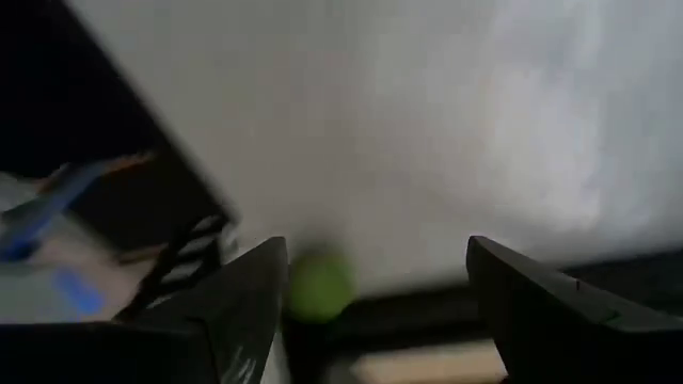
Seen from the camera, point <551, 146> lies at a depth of 19.3 centimeters.
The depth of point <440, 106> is 18.3 centimeters.
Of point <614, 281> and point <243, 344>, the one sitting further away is point <614, 281>.
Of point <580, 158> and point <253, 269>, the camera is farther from point <580, 158>.
